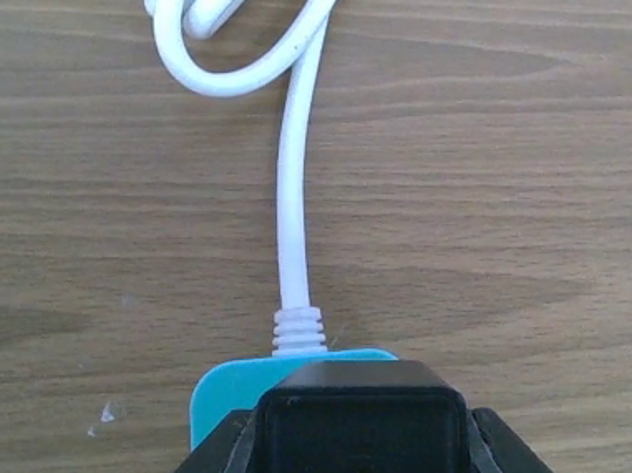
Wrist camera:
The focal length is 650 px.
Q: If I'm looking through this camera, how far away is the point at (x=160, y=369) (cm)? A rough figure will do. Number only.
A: 17
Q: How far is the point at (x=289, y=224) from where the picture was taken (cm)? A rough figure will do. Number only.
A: 18
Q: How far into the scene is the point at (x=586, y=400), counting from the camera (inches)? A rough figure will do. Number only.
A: 7
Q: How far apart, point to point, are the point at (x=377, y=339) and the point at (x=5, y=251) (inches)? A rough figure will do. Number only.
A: 4
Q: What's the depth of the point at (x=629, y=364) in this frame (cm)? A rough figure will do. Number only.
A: 17
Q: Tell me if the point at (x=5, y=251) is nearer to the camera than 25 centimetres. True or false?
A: true
